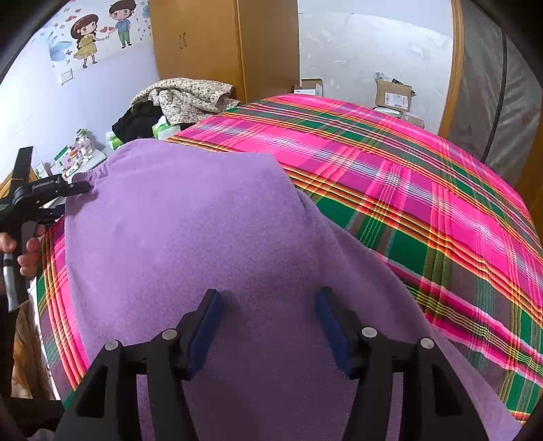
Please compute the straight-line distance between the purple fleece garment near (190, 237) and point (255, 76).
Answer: 1062 mm
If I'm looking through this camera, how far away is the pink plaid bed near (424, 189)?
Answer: 199 mm
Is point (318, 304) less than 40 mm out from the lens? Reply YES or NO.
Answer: NO
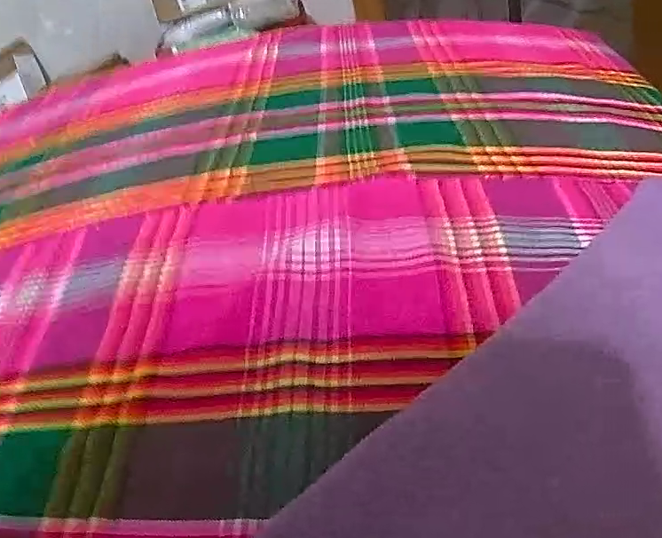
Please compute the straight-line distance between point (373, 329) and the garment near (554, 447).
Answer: 77 mm
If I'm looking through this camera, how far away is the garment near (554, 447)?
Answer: 135 mm
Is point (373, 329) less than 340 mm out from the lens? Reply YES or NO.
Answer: YES
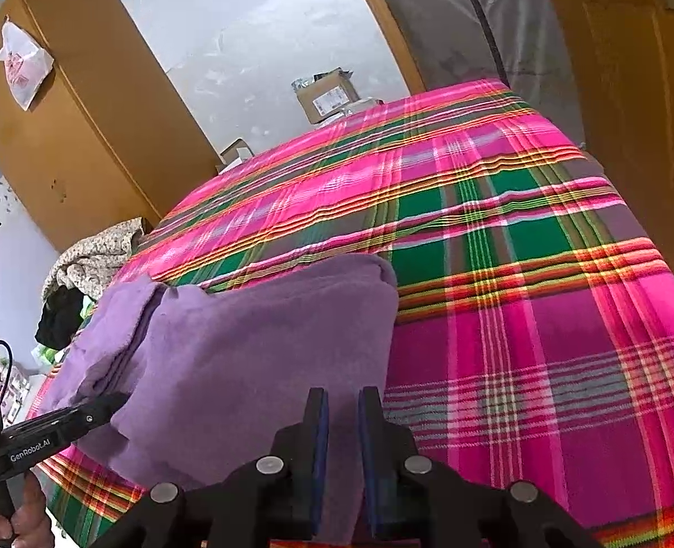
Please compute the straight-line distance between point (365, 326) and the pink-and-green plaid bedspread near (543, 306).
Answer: 90 mm
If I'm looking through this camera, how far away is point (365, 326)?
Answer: 162 mm
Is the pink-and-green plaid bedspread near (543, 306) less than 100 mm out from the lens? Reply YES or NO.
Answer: NO
